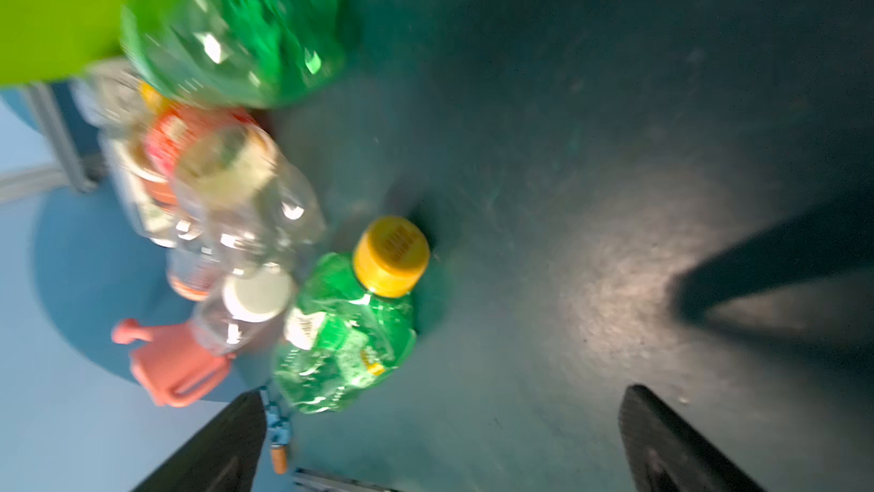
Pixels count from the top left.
Toward the yellow cap at <391, 253>, the crushed green bottle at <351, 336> must move in the image in this vertical direction: up.
For horizontal centring in the image, the white label has to move to the right.
The crushed green bottle at <351, 336> is offset from the white label at <301, 325>, in the camera's directions, by 0.029 metres right, 0.002 metres down and 0.009 metres back.
The gripper backs away from the yellow cap at <391, 253> by moving to the right.
